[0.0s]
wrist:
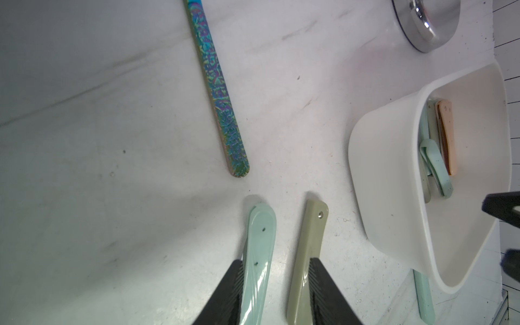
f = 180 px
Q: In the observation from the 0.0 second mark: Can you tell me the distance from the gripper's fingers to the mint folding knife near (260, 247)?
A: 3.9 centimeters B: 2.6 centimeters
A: A
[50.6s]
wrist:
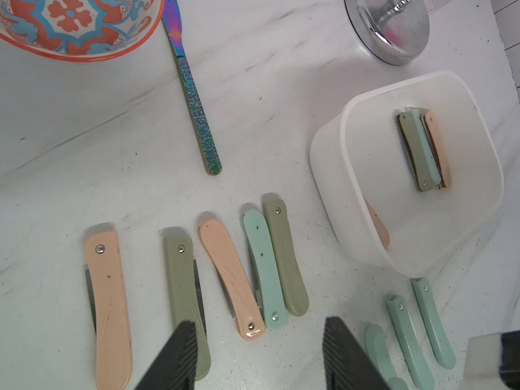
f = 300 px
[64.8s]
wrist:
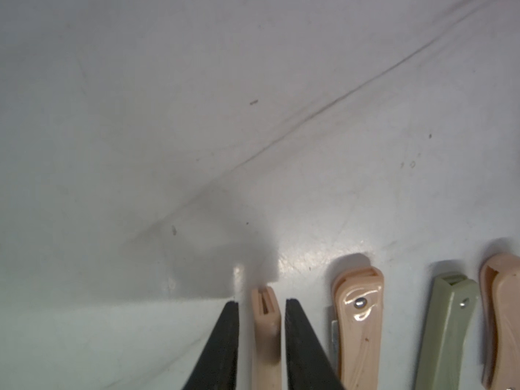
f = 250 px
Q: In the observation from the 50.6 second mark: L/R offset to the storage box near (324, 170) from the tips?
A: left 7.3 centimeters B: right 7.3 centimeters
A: B
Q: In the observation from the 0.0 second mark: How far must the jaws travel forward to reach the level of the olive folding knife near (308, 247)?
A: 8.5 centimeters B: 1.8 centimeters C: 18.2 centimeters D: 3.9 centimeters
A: D
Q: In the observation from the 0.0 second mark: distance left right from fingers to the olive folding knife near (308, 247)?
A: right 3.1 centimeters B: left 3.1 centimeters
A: A
